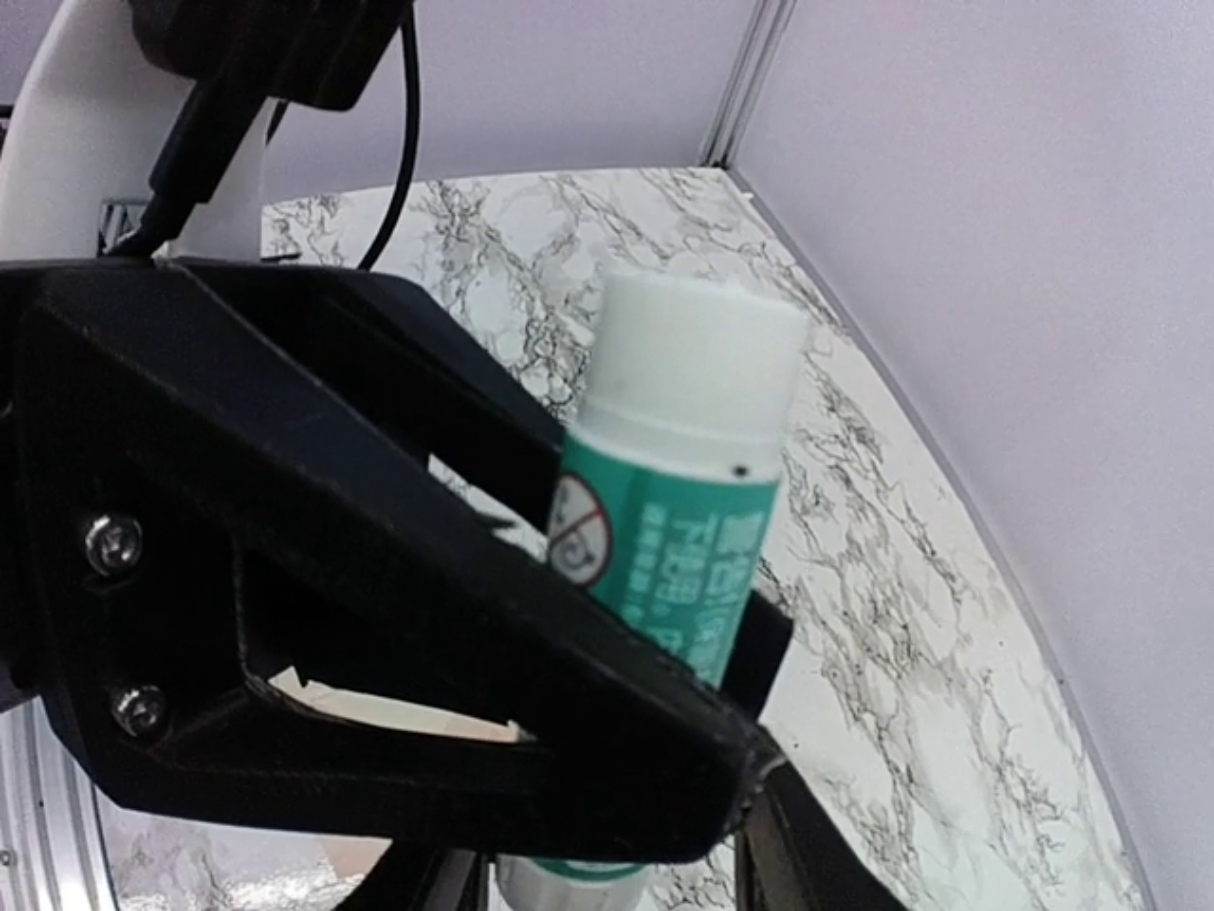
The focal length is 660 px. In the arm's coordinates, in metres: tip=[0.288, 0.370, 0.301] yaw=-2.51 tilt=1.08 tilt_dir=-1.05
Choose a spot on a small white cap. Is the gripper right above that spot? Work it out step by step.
Small white cap: pixel (693, 355)
Spot straight below the gripper: (598, 782)
Gap right in the picture ~ -0.008 m, ignoring height (the point only appears right of the landing spot because of the viewpoint)
Gap up in the picture ~ 0.022 m
Picture right, in the arm's axes = (cos(yaw), sin(yaw)) = (cos(-2.51), sin(-2.51)) = (-0.807, -0.590)
Picture up, in the arm's axes = (-sin(yaw), cos(yaw)) = (0.590, -0.807)
Move = gap right * picture right + gap up * picture up = -0.008 * (-0.807, -0.590) + 0.022 * (0.590, -0.807) = (0.019, -0.013) m
Goal = tip + move = (0.288, 0.370) + (0.019, -0.013) = (0.307, 0.357) m
Distance to move = sqrt(0.019**2 + (-0.013)**2) = 0.023 m
Lined up (within 0.02 m)? 0.023 >= 0.02, so no
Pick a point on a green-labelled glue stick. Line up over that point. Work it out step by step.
Green-labelled glue stick: pixel (664, 501)
Spot straight below the gripper: (598, 782)
Gap right in the picture ~ -0.009 m, ignoring height (the point only appears right of the landing spot because of the viewpoint)
Gap up in the picture ~ 0.014 m
Picture right, in the arm's axes = (cos(yaw), sin(yaw)) = (cos(-2.51), sin(-2.51)) = (-0.807, -0.590)
Picture up, in the arm's axes = (-sin(yaw), cos(yaw)) = (0.590, -0.807)
Move = gap right * picture right + gap up * picture up = -0.009 * (-0.807, -0.590) + 0.014 * (0.590, -0.807) = (0.016, -0.006) m
Goal = tip + move = (0.288, 0.370) + (0.016, -0.006) = (0.304, 0.364) m
Distance to move = sqrt(0.016**2 + (-0.006)**2) = 0.017 m
Lined up to begin with (within 0.02 m)? 0.017 < 0.02, so yes
